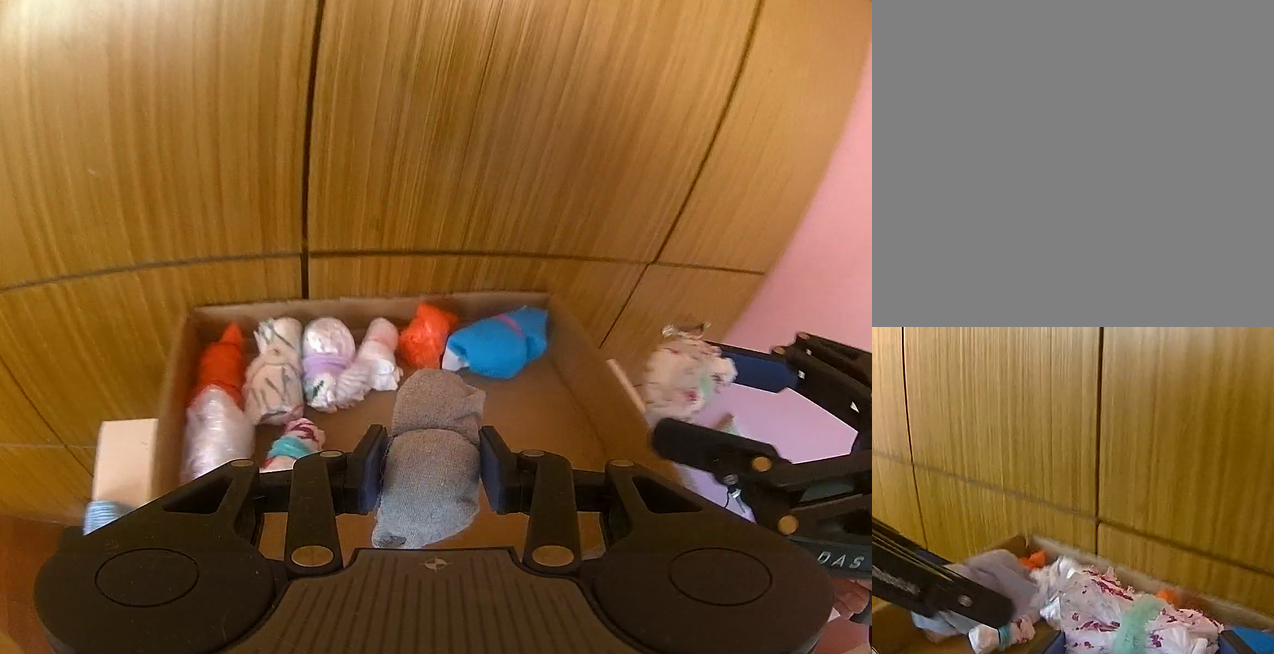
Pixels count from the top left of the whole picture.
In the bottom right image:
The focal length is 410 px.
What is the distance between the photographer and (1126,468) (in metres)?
0.340

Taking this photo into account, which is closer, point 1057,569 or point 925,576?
point 925,576

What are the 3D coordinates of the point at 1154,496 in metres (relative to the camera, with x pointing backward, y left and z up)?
(-0.330, -0.066, -0.005)

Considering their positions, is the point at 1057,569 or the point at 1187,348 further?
the point at 1057,569

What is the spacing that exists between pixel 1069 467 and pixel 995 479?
0.369 feet

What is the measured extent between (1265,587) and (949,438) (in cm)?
39.2

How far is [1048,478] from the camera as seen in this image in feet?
1.323

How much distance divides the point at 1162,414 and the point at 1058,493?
13.9cm

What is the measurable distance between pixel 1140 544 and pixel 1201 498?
2.97 inches

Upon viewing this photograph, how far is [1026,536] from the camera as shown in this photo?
1.453 ft

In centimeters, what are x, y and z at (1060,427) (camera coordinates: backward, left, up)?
(-37.4, 1.2, 5.8)

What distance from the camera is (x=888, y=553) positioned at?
0.144m

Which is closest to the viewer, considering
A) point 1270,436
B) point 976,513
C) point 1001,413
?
point 1270,436

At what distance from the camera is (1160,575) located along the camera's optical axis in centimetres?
35.0

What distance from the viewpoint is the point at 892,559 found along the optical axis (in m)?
0.145

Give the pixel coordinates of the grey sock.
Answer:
[1002,573]

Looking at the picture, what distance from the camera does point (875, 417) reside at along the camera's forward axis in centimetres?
61.6

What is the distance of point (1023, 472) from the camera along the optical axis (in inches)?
16.71
